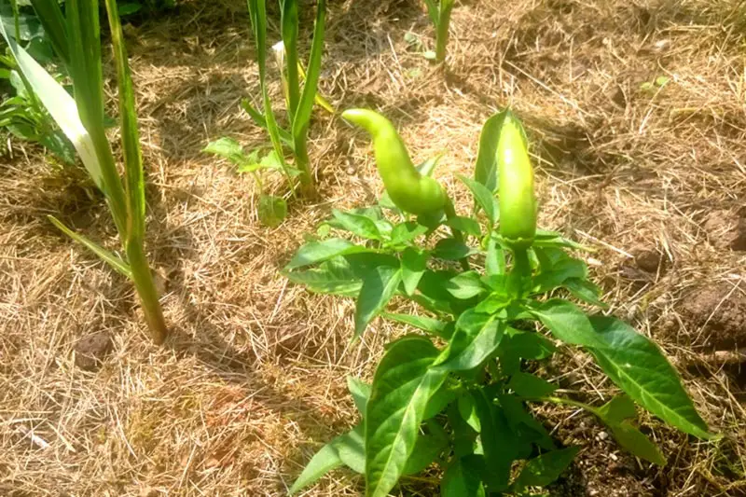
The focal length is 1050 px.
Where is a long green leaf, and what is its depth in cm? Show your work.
Position in the image: (626, 363)
Edges: (547, 301), (711, 435)
Span in pixels = √((711 − 547)² + (435 − 301)²) = 212 px
Actual span ≈ 12.8 cm
Distance from the camera = focal length × actual span / span in pixels = 1050 × 12.8 / 212 = 63.4 cm
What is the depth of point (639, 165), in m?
0.947
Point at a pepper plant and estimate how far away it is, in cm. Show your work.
Position in the image: (475, 330)
Edges: (344, 114), (564, 468)
Span in pixels = √((564 − 344)² + (468 − 114)²) = 417 px
Actual span ≈ 27.0 cm
Distance from the camera = focal length × actual span / span in pixels = 1050 × 27.0 / 417 = 68.0 cm
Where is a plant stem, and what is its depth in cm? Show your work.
Position in the image: (146, 291)
Edges: (132, 240), (161, 342)
Span in pixels = √((161 − 132)² + (342 − 240)²) = 106 px
Actual span ≈ 8.6 cm
Distance from the camera = focal length × actual span / span in pixels = 1050 × 8.6 / 106 = 85.2 cm
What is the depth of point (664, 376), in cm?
63.3
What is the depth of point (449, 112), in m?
1.041
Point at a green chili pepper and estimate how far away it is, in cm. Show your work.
Position in the image: (516, 186)
Edges: (509, 112), (520, 248)
Span in pixels = √((520 − 509)² + (248 − 112)²) = 136 px
Actual span ≈ 8.1 cm
Distance from the camera = focal length × actual span / span in pixels = 1050 × 8.1 / 136 = 62.5 cm
